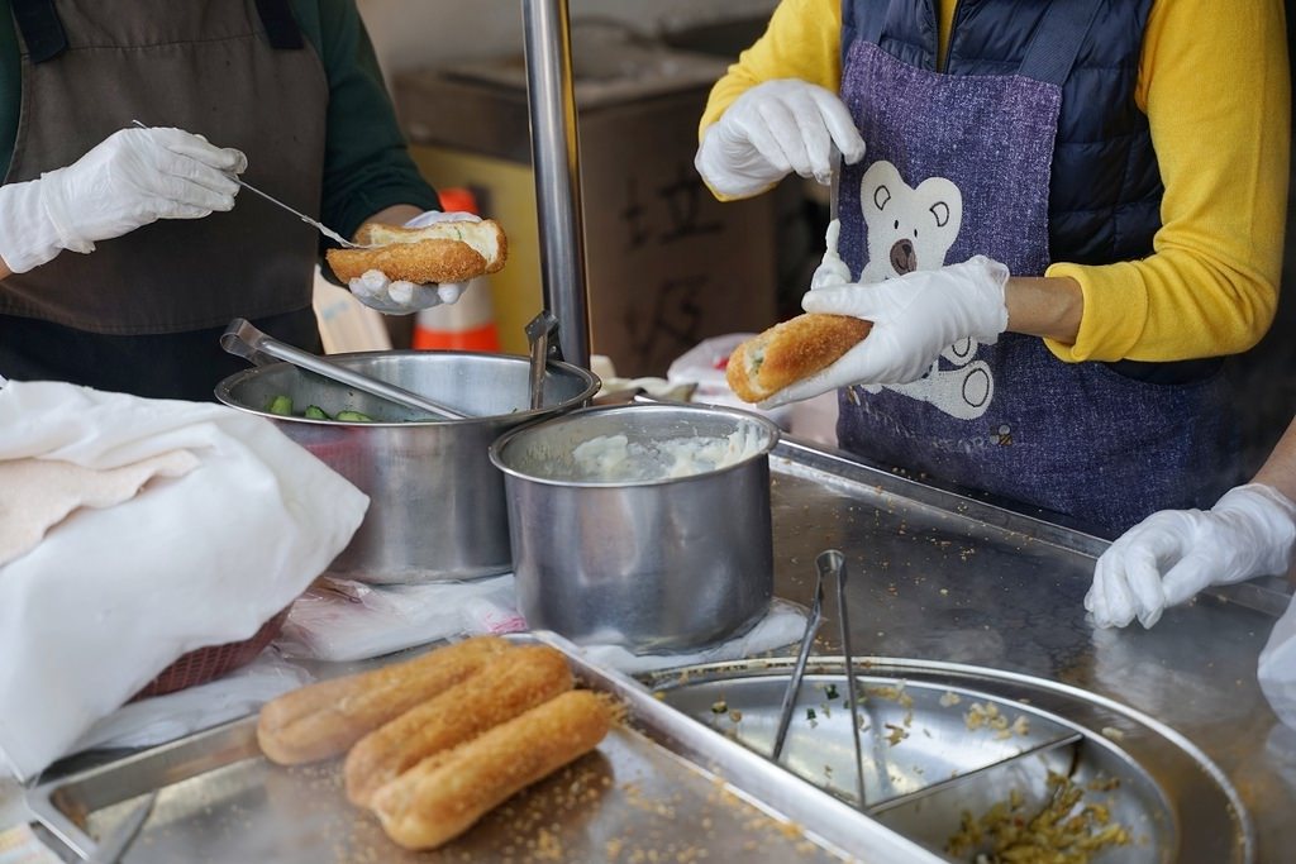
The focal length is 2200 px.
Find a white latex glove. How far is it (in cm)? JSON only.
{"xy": [906, 323], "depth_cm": 148.3}
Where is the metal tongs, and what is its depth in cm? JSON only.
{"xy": [838, 573], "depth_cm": 138.9}
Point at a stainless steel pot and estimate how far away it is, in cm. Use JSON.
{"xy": [417, 454], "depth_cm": 147.1}
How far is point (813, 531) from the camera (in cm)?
161.7
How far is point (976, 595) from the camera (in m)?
1.500
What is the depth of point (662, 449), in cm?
151.4
